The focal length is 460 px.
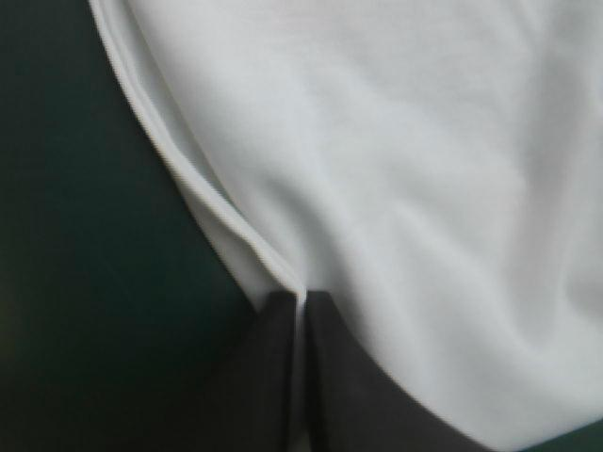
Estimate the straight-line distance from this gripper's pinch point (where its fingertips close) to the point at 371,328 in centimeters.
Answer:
1.7

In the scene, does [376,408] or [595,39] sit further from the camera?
[595,39]

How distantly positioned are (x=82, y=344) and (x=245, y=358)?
47 mm

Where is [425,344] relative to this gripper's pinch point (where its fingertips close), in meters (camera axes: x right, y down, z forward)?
(0.033, 0.007, 0.008)

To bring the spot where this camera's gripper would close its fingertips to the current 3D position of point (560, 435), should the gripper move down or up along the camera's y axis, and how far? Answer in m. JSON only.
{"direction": "down", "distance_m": 0.037}

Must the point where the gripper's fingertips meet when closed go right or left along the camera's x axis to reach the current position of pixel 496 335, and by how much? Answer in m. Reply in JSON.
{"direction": "right", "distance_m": 0.054}

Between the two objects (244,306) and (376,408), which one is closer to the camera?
(376,408)

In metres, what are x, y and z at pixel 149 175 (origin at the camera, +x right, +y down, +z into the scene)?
(-0.035, -0.006, 0.111)

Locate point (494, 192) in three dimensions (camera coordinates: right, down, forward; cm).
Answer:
(5.7, -0.3, 13.6)

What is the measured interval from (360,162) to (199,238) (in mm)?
46

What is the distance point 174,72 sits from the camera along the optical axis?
0.359 feet

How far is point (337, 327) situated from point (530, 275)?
7.4cm

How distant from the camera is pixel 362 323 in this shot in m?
0.120

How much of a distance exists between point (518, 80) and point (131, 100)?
0.110 metres

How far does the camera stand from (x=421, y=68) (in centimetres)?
13.2

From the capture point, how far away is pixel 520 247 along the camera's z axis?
0.456ft

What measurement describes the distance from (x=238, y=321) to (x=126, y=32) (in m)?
0.074

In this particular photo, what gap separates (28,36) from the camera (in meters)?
0.106

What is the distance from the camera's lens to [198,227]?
11.4 centimetres

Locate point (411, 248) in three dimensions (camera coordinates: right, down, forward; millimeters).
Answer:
(31, 12, 128)

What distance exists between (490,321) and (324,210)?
5.9 cm

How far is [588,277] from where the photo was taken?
0.142 meters

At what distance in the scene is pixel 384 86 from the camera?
0.423ft

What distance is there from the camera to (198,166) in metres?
0.114
